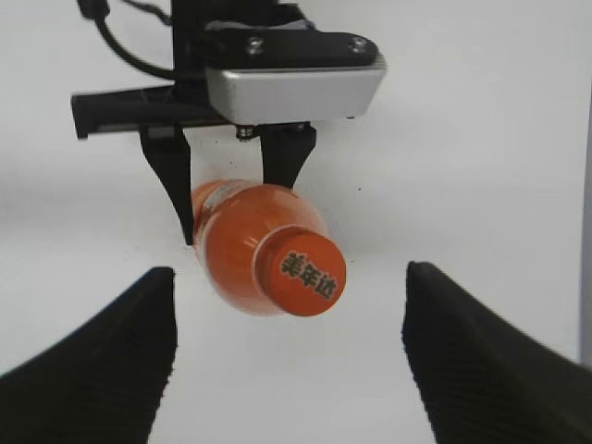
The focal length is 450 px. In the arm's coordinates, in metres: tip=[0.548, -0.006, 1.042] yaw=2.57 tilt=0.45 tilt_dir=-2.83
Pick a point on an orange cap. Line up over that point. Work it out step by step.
Orange cap: at (308, 272)
Spot straight below the gripper: (260, 270)
Gap right in the picture ≈ 0.014 m
Gap up in the picture ≈ 0.000 m
Picture right, in the arm's axes = (cos(yaw), sin(yaw)) = (cos(2.57), sin(2.57)) = (-0.841, 0.541)
Picture up, in the arm's axes = (-sin(yaw), cos(yaw)) = (-0.541, -0.841)
Move = gap right × picture right + gap up × picture up = 0.014 × (-0.841, 0.541) + 0.000 × (-0.541, -0.841) = (-0.012, 0.008) m
Goal = tip + move = (0.548, -0.006) + (-0.012, 0.008) = (0.536, 0.002) m
Distance to move = √((-0.012)² + 0.008²) = 0.014 m
Already lined up (within 0.02 m)? 0.014 < 0.02, so yes
